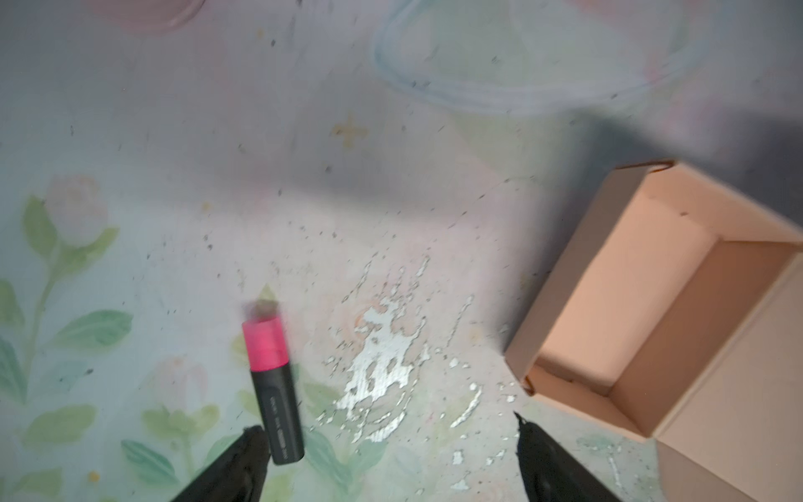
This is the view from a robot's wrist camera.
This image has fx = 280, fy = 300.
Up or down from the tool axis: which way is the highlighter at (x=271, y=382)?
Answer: down
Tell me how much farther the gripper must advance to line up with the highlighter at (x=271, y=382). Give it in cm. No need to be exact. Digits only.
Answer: 8
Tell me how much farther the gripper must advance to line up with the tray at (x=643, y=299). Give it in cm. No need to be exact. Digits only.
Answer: 13
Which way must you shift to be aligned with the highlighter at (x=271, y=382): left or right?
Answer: left
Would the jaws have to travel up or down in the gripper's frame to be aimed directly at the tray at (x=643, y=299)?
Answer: down
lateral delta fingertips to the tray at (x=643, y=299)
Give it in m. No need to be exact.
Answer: right 0.20
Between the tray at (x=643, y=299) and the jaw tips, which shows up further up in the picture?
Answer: the tray at (x=643, y=299)
